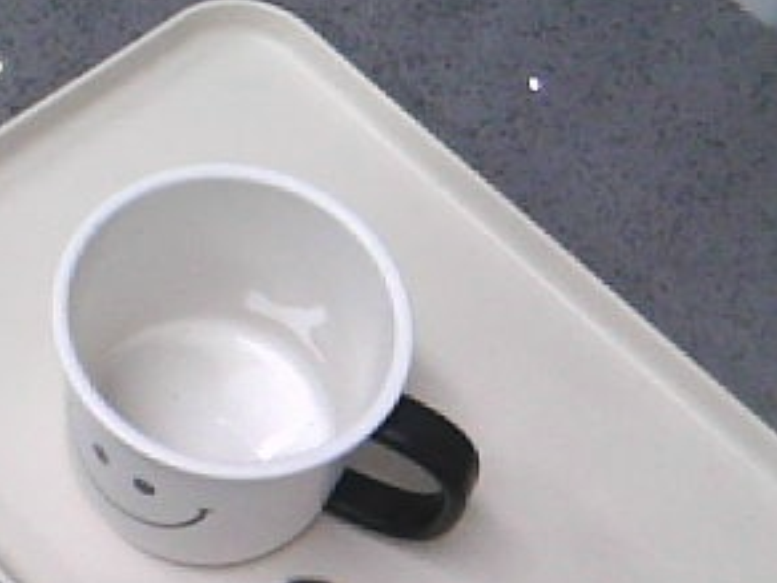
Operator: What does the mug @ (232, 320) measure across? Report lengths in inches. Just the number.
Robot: 3.5
